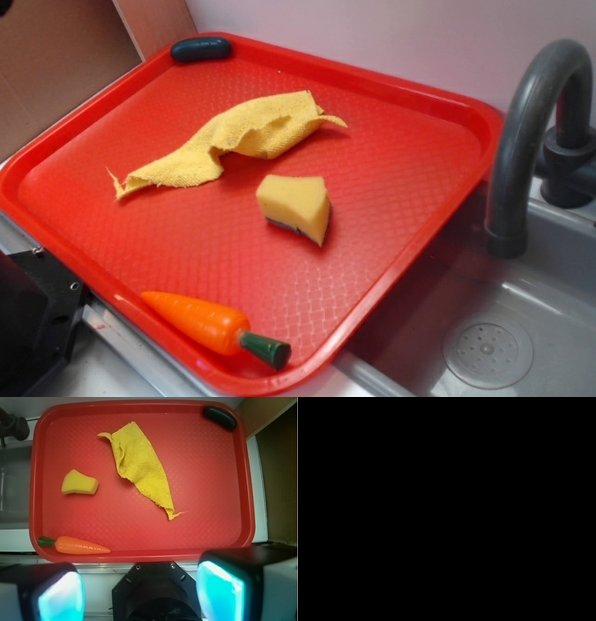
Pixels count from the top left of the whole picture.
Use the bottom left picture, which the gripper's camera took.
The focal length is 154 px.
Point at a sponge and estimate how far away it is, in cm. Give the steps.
Pixel: (79, 482)
Opposite edges: (63, 481), (98, 482)
Span in pixels = √((98 - 63)² + (482 - 481)²) = 35 px
Real span ≈ 6.6 cm
Distance = focal length · real span / span in pixels = 154 · 6.6 / 35 = 29.0 cm
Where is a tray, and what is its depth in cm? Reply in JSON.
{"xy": [139, 555], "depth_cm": 26.7}
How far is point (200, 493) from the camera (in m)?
0.29
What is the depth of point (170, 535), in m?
0.29
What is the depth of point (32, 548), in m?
0.29
